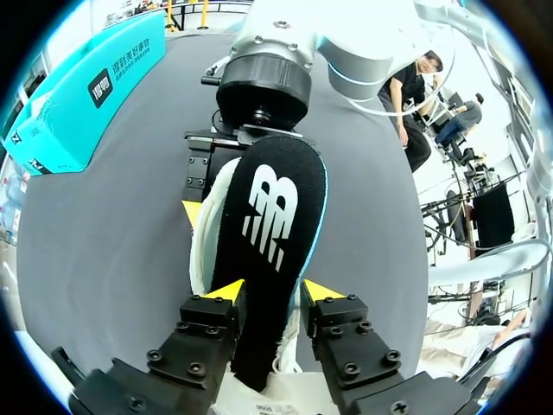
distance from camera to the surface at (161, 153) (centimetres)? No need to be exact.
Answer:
Around 22 cm
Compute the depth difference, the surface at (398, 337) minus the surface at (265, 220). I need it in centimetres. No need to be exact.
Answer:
Around 12 cm
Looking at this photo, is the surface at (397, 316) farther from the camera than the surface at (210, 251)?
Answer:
Yes
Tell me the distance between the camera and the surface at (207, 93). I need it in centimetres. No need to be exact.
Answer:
Around 27 cm
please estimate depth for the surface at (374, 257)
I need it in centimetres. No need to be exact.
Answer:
Around 25 cm
